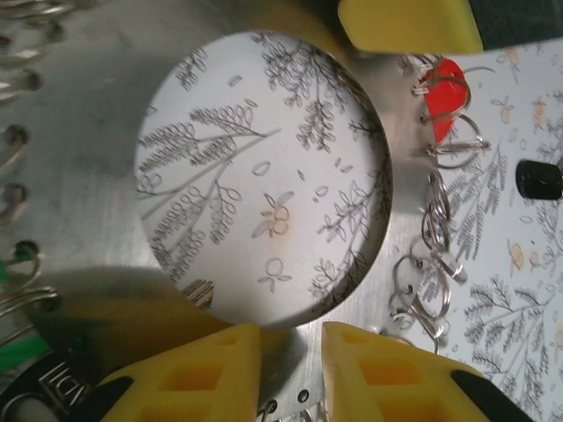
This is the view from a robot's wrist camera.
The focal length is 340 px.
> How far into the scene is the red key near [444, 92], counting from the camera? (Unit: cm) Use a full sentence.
Seen from the camera, the red key near [444, 92] lies at a depth of 15.2 cm.
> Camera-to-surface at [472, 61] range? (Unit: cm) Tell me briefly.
The scene depth at the surface at [472, 61] is 16.9 cm.
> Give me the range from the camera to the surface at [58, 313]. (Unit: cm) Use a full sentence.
From the viewpoint of this photo, the surface at [58, 313] is 7.6 cm away.
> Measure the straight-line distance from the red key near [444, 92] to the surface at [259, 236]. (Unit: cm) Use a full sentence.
The Euclidean distance from the red key near [444, 92] to the surface at [259, 236] measures 11.1 cm.
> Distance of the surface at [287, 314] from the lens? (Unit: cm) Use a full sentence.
The estimated depth of the surface at [287, 314] from the camera is 10.8 cm.
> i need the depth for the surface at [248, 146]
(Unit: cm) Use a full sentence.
The surface at [248, 146] has a depth from the camera of 10.4 cm.
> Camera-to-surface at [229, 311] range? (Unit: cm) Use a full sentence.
The camera's distance to the surface at [229, 311] comes out to 9.8 cm.
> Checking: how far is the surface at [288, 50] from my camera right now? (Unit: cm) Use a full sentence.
Measured from the camera, the surface at [288, 50] is 11.3 cm away.
